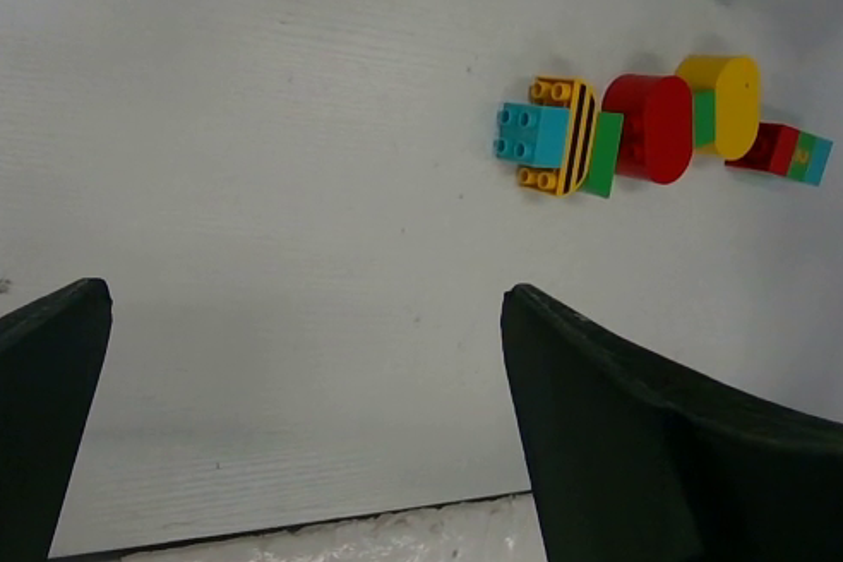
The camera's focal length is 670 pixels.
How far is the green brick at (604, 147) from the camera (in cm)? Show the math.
True span ≈ 4.4 cm
Edges: (595, 193), (611, 113)
Apparent span = sqrt((611 - 595)^2 + (193 - 113)^2) = 82 px
Distance from the camera = focal length * true span / apparent span = 670 * 4.4 / 82 = 36.0 cm
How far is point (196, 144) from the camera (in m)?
0.303
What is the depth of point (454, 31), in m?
0.343
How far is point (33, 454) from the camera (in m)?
0.112
